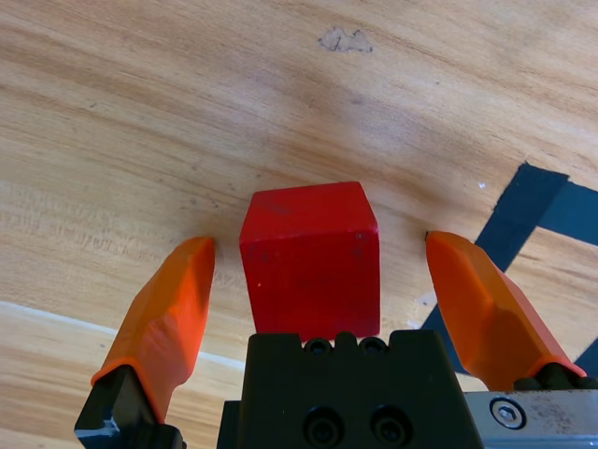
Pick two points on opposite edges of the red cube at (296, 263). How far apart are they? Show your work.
Actual size ≈ 3.9 cm
Endpoints: (243, 267), (380, 257)
Size in the image = √((380 − 243)² + (267 − 257)²) = 137 px
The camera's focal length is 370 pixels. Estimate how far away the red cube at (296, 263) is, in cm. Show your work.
Depth = focal length × actual size / size in the image = 370 × 3.9 / 137 = 10.5 cm
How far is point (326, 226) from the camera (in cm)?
10.4
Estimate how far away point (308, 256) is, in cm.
10.4
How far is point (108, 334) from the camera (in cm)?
17.1
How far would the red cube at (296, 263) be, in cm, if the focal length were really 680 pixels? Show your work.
Depth = focal length × actual size / size in the image = 680 × 3.9 / 137 = 19.4 cm
